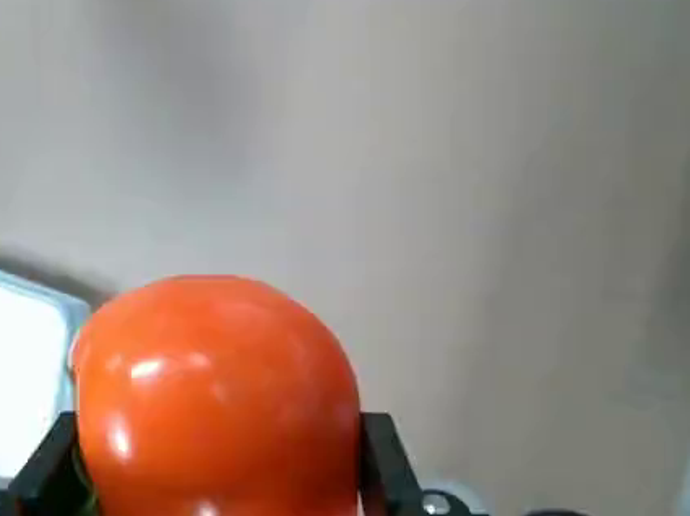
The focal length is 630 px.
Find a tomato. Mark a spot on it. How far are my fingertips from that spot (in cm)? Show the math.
Where the fingertips would meet: pixel (228, 432), depth ≈ 15.6 cm
Tomato: pixel (219, 391), depth ≈ 12.4 cm
Ahead = object depth - fingertip depth = 12.4 - 15.6 = -3.2 cm
Right of the fingertips ≈ 0.0 cm
Down from the fingertips ≈ -1.9 cm
Distance = sqrt(ahead^2 + right^2 + down^2) = sqrt((-3.2)^2 + 0.0^2 + (-1.9)^2) = 3.7 cm
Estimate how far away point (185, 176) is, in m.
0.43
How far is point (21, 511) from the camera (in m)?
0.11
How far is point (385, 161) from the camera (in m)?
0.37
